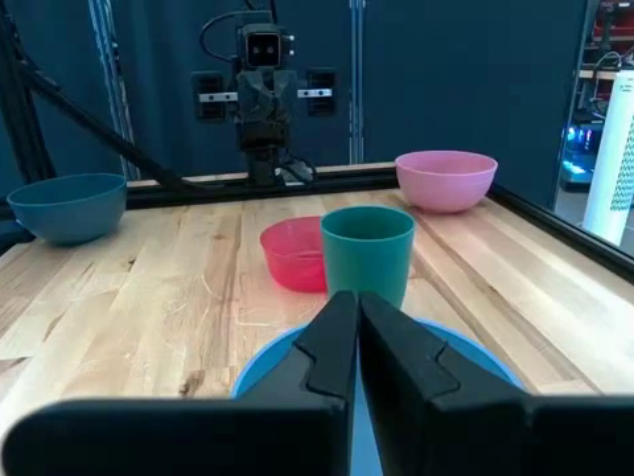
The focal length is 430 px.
Of the pair the spot at pixel 251,83 and the spot at pixel 577,177, the one farther out is the spot at pixel 577,177.
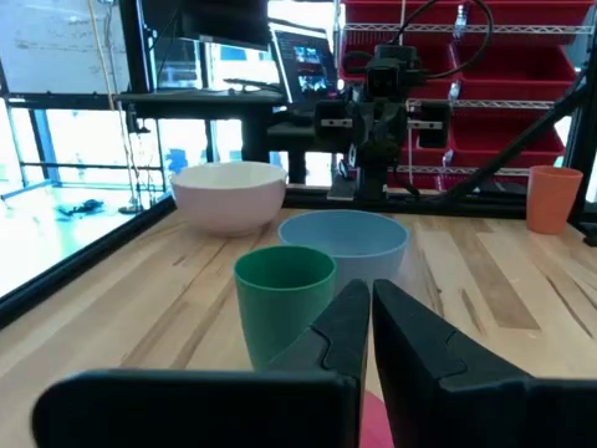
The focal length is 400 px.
Of the pair the spot at pixel 586,255 and the spot at pixel 61,40, the one farther out is the spot at pixel 61,40.
